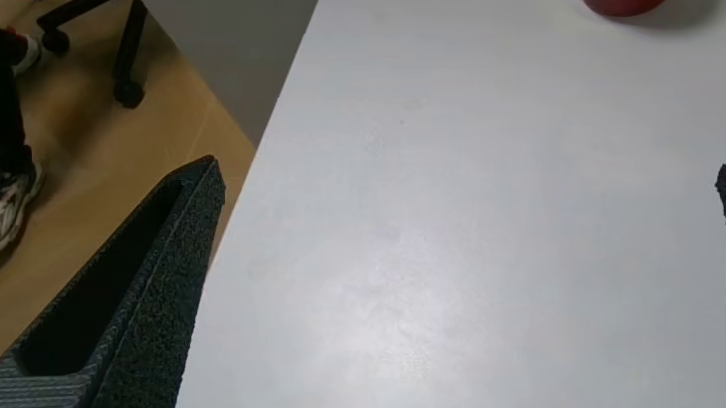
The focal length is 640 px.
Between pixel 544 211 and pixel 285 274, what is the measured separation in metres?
0.178

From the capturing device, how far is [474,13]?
515 mm

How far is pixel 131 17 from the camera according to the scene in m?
1.831

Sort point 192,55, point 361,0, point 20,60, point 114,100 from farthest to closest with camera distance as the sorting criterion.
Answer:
point 20,60 > point 114,100 > point 192,55 > point 361,0

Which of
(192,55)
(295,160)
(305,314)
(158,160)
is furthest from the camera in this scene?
(158,160)

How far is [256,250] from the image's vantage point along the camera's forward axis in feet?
1.510

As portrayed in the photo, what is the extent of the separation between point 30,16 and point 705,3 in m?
2.205

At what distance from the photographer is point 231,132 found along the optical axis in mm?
1611

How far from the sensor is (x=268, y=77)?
3.642 ft

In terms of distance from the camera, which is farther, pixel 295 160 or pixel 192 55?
pixel 192 55

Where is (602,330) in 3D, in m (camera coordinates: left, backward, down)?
(-0.138, -0.358, 0.073)

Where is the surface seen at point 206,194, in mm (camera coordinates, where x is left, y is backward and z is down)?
(28, -121, -2)

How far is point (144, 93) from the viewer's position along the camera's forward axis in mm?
1784

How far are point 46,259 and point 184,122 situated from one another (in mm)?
455

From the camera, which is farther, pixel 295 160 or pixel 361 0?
pixel 361 0

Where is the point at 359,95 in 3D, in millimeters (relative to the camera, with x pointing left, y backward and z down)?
(2, -506, -85)

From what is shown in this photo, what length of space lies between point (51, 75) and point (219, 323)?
1.780 metres

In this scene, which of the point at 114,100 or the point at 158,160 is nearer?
the point at 158,160

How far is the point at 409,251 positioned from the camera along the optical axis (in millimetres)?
423

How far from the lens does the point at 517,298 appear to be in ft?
1.259

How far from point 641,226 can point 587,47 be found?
0.506 ft

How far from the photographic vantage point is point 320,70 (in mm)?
533

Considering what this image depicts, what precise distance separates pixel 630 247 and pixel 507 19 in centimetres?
21.8
